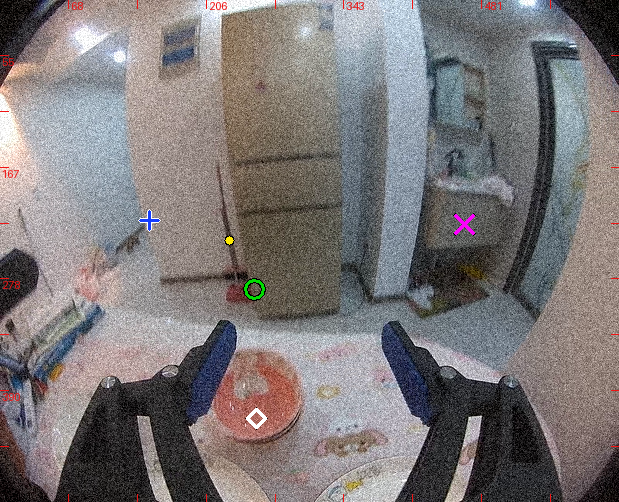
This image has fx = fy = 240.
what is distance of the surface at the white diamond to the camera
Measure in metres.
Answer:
0.25 m.
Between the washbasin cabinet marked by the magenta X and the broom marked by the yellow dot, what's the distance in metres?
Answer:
1.52 m.
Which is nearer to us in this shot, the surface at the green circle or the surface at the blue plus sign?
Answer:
The surface at the green circle.
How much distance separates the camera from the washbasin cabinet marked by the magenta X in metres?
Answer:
1.30 m.
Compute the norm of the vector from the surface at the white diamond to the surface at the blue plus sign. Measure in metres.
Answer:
1.83 m.
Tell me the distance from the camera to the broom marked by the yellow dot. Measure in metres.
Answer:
1.41 m.
